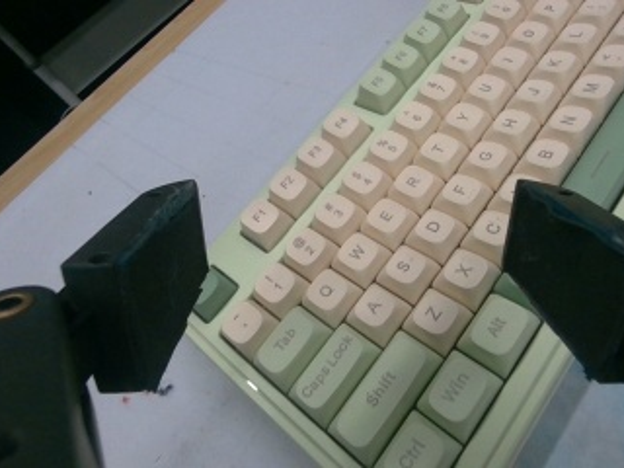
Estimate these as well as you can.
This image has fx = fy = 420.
the surface at [174, 205] z-depth (inches)	4
the surface at [591, 133] z-depth (inches)	6
the surface at [496, 153] z-depth (inches)	6
